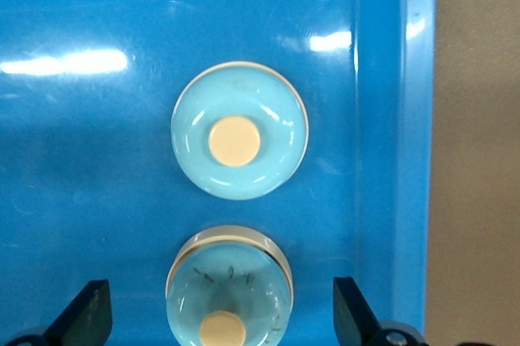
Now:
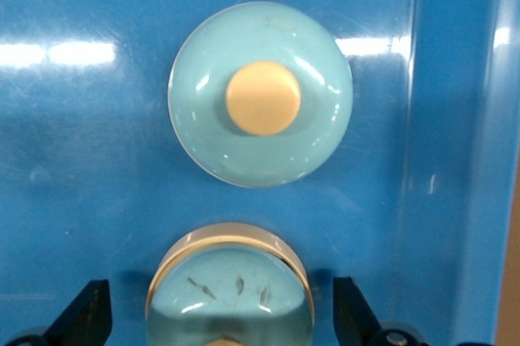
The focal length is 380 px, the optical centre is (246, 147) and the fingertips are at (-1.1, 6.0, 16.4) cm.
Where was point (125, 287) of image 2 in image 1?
[150, 277]
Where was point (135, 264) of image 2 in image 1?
[156, 259]
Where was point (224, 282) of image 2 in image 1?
[219, 270]
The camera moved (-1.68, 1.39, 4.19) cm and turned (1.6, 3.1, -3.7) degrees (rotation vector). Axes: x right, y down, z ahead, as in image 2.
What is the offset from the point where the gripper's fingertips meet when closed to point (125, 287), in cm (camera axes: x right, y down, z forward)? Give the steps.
Match in image 1: (150, 277)
Lens distortion: small
With the camera's turn undone = (150, 277) rotated by (-1.6, -3.1, 3.7) degrees = (118, 284)
Disparity in x = 118 - 125 = -7 px, too small to triangulate
Estimated depth ≈ 15.5 cm
Right of the camera = (x - centre x) * depth / focal length = (125 - 246) * 15.5 / 380 = -4.9 cm
Down from the camera = (y - centre y) * depth / focal length = (287 - 147) * 15.5 / 380 = 5.7 cm
From the fingertips = (right, down, depth) - fingertips = (-4.9, 5.7, 15.5) - (-1.1, 6.0, 16.4) = (-3.8, -0.3, -0.9) cm
Between the fingers? maybe
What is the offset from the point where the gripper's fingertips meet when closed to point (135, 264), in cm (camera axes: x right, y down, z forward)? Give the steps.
Match in image 1: (156, 259)
Lens distortion: small
With the camera's turn undone = (156, 259) rotated by (-1.6, -3.1, 3.7) degrees = (126, 266)
Disparity in x = 126 - 135 = -9 px, too small to triangulate
Estimated depth ≈ 15.3 cm
Right of the camera = (x - centre x) * depth / focal length = (135 - 246) * 15.3 / 380 = -4.5 cm
Down from the camera = (y - centre y) * depth / focal length = (264 - 147) * 15.3 / 380 = 4.7 cm
From the fingertips = (right, down, depth) - fingertips = (-4.5, 4.7, 15.3) - (-1.1, 6.0, 16.4) = (-3.4, -1.3, -1.1) cm
Between the fingers? maybe
